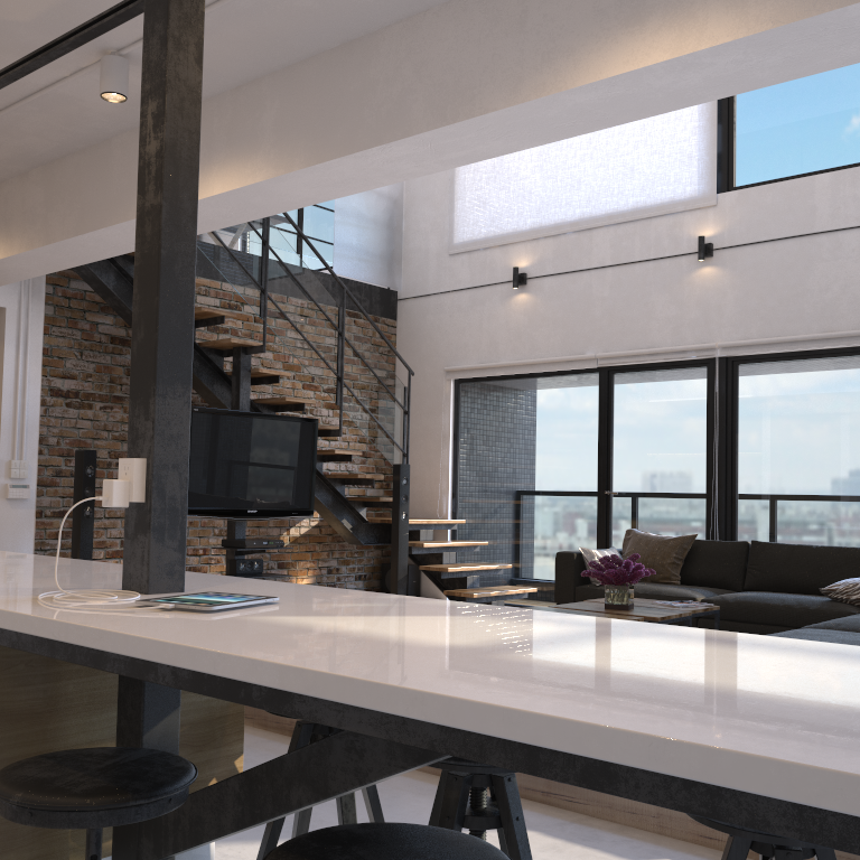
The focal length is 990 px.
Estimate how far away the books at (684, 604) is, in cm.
565.7
